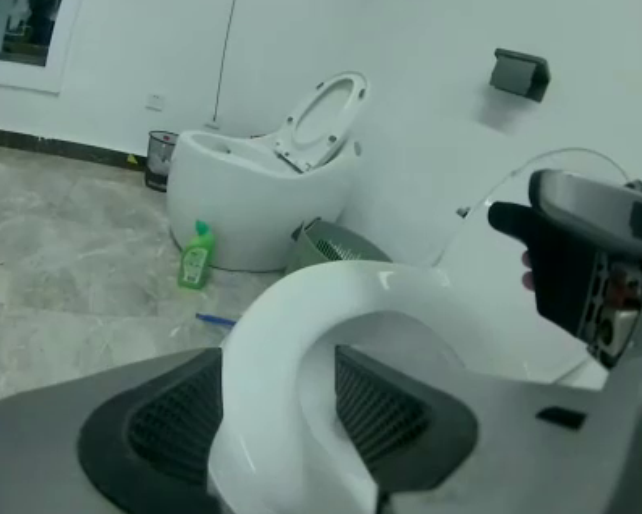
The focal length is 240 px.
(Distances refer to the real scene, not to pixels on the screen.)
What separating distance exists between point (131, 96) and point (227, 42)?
589 mm

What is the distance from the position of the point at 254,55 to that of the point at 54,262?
136.0 centimetres

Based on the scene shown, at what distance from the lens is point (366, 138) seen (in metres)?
1.13

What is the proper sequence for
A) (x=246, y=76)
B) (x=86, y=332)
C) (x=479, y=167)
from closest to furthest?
(x=86, y=332) < (x=479, y=167) < (x=246, y=76)

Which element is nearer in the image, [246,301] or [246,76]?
[246,301]

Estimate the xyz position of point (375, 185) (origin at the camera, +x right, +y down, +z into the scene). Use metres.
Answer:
(0.257, -0.324, 1.088)

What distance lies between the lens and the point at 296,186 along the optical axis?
2.357ft

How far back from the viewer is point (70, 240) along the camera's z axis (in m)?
0.55

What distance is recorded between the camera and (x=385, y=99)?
103.2 cm

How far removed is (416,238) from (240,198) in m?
0.67

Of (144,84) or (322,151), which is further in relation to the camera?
(144,84)

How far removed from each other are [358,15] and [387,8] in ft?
0.79

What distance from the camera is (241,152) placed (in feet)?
2.95

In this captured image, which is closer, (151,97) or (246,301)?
(246,301)

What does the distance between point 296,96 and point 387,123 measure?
0.65 m

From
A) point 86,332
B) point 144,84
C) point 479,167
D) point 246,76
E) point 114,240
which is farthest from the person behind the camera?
point 246,76

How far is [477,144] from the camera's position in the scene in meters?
0.75

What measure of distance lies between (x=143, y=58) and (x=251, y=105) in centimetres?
65.6

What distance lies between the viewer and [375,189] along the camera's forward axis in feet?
3.57

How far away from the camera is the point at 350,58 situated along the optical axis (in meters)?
1.20

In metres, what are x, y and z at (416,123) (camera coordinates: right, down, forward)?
(0.420, -0.547, 0.926)

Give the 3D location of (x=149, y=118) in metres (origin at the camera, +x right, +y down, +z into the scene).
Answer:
(-0.907, -0.735, 0.974)

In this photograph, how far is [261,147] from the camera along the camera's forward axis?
3.027 feet
